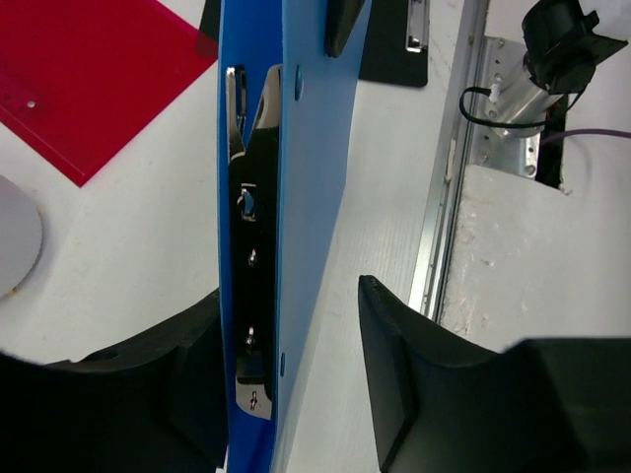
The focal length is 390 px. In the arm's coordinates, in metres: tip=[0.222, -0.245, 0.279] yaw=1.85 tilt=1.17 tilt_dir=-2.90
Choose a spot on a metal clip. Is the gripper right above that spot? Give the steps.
Metal clip: pixel (246, 246)
Spot straight below the gripper: (294, 329)
Error right in the picture ~ -0.016 m
Error up in the picture ~ -0.001 m
Picture right, in the arm's axes = (cos(yaw), sin(yaw)) = (cos(1.85), sin(1.85)) = (-0.276, 0.961)
Picture up, in the arm's axes = (-sin(yaw), cos(yaw)) = (-0.961, -0.276)
Move = error right * picture right + error up * picture up = -0.016 * (-0.276, 0.961) + (-0.001) * (-0.961, -0.276) = (0.005, -0.015) m
Goal = tip + move = (0.222, -0.245) + (0.005, -0.015) = (0.227, -0.260) m
Length of the move = sqrt(0.005**2 + (-0.015)**2) = 0.016 m
Lined up (within 0.02 m)? 0.016 < 0.02, so yes
